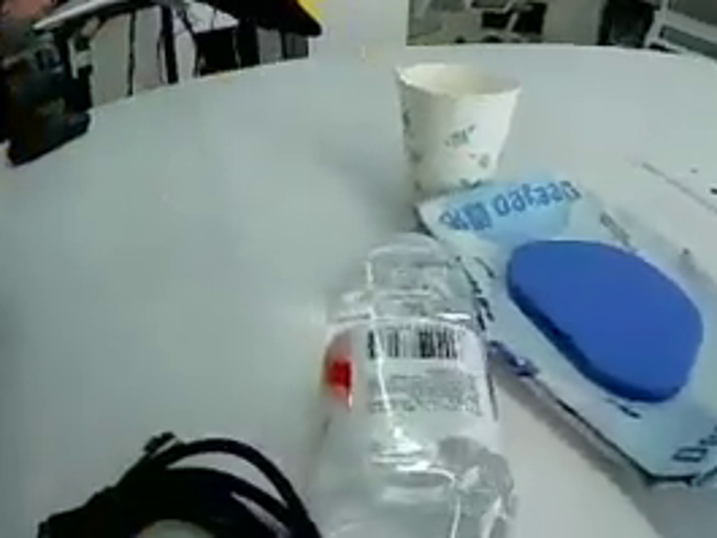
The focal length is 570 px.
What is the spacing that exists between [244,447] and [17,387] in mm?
186

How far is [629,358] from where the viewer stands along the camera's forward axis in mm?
267

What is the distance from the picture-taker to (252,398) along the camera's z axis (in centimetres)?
28.9

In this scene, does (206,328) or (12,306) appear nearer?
(206,328)

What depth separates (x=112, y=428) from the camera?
0.278 metres

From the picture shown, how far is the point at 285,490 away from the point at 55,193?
0.592m

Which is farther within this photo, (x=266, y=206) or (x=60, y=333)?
(x=266, y=206)

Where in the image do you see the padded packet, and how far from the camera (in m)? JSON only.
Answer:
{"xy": [620, 323], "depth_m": 0.292}

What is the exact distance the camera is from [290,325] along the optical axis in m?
0.345

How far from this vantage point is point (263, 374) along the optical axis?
0.306 meters

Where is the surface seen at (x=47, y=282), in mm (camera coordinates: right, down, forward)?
(-266, -4, 437)

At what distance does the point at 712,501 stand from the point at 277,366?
23.4cm

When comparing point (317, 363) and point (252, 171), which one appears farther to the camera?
point (252, 171)

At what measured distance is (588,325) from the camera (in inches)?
11.42

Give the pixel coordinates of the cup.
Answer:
(461, 123)

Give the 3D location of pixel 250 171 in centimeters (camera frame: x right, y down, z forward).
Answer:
(-11.9, -10.8, 61.1)

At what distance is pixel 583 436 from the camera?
247 mm

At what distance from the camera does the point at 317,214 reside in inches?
19.33

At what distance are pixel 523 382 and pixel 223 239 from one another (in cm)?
28.1
